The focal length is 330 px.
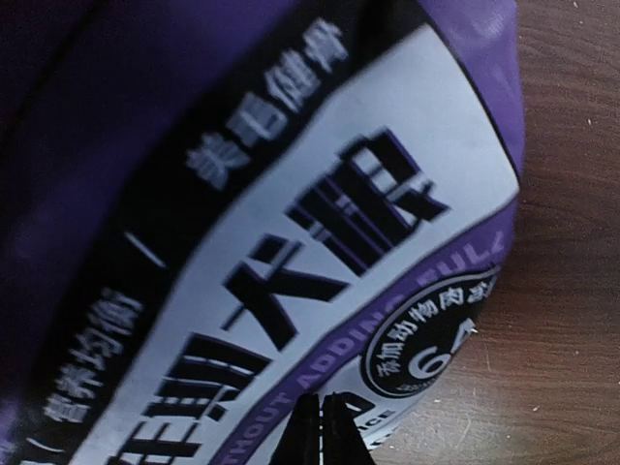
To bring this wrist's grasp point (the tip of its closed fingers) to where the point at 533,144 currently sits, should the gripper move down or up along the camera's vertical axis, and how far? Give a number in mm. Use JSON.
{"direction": "up", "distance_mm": 132}

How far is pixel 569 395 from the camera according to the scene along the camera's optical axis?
7.64 inches

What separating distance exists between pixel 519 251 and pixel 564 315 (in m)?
0.07

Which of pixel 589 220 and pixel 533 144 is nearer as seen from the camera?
pixel 589 220

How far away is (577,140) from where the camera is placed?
232 mm

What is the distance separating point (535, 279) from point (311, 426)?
0.24m

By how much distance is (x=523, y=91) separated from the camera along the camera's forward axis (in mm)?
257

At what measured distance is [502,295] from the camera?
233 millimetres

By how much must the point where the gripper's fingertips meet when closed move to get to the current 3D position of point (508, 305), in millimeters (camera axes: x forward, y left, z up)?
(137, -154, -6)

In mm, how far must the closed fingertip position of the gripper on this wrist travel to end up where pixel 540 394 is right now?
230

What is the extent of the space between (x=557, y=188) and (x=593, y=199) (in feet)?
0.13

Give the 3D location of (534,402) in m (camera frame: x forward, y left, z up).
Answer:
(0.204, -0.181, -0.142)

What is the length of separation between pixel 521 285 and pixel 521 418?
114mm

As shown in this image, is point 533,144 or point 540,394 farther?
point 533,144

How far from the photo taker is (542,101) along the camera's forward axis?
0.25m

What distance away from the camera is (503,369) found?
0.22 m

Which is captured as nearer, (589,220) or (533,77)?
(589,220)

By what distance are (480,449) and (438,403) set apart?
6.1cm

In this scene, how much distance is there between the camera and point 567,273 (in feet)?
0.71

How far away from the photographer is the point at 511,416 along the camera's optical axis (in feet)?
0.68

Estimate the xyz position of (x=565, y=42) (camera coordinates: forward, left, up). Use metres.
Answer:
(0.250, -0.280, 0.210)

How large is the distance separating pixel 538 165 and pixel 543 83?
0.312 ft

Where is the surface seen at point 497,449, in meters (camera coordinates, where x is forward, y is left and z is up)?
(0.203, -0.153, -0.184)

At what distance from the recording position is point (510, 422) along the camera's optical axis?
206 millimetres
